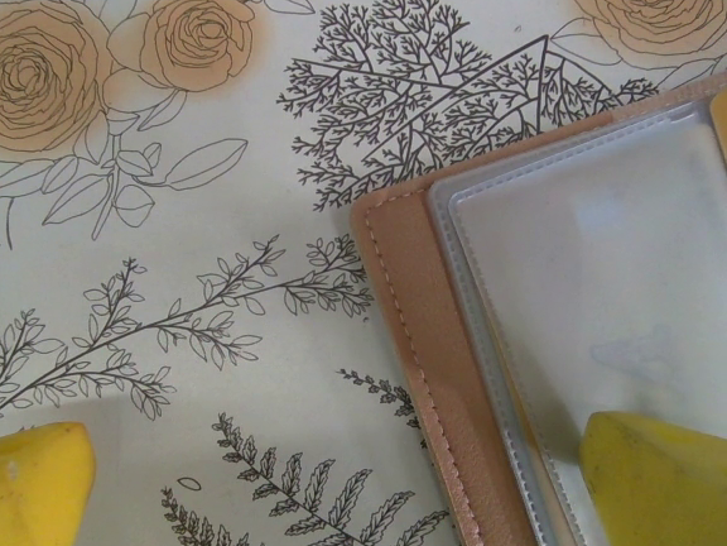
Input: what in-plane offset gets the end effector aligned with the card holder near 458,243 in the wrist cam view
Output: 0.027 m to the right; 0.029 m up
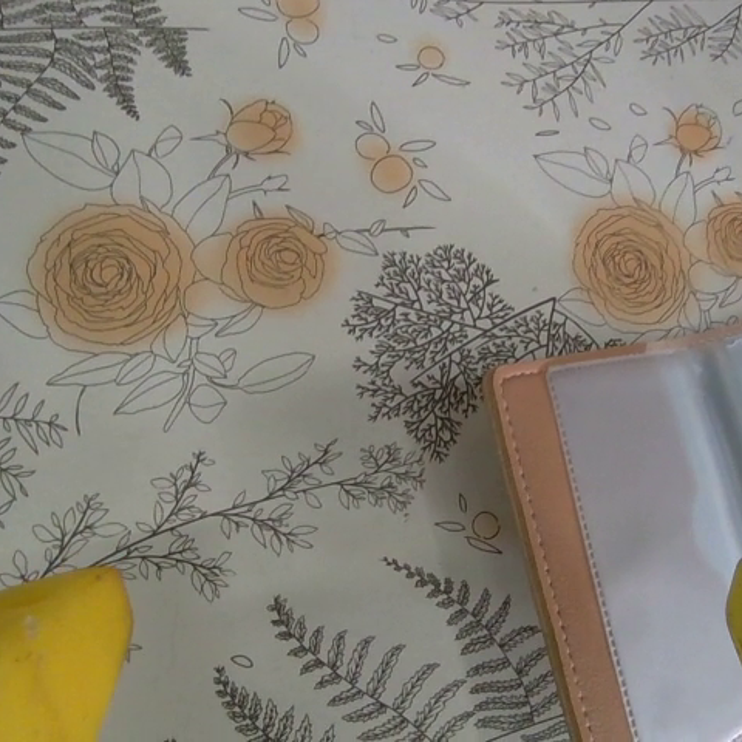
Input: what in-plane offset gets the end effector aligned with the leather in the wrist cam view
Output: 0.034 m to the right; 0.037 m down
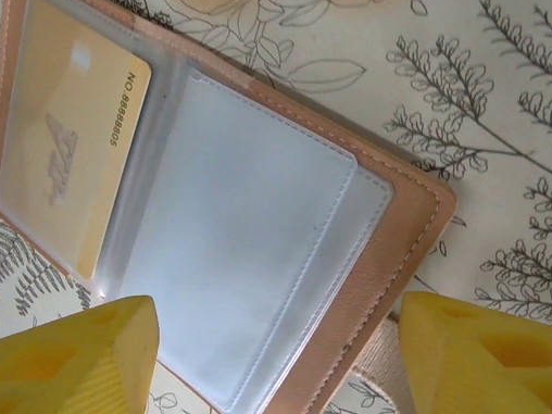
Input: what in-plane offset gets the end effector aligned with the tan-yellow rectangular credit card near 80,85 in the wrist cam view
Output: 0.065 m to the left; 0.032 m up
